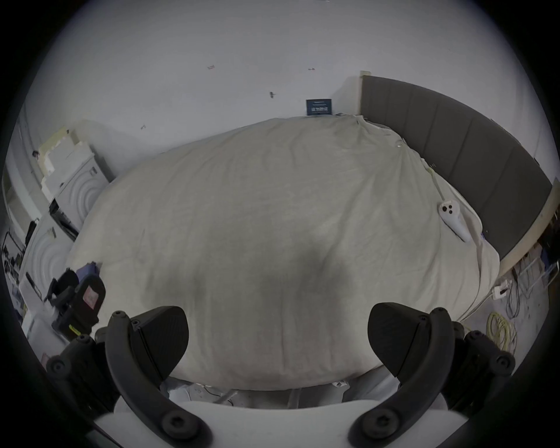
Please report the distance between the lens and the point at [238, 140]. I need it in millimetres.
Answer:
approx. 758 mm
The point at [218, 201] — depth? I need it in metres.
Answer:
approx. 0.460 m
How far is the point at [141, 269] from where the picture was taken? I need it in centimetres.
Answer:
approx. 34.0 cm
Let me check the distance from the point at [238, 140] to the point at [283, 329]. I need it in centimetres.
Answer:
approx. 82.3 cm
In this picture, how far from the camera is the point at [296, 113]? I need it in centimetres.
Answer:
approx. 96.2 cm
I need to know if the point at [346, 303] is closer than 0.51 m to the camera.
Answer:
yes
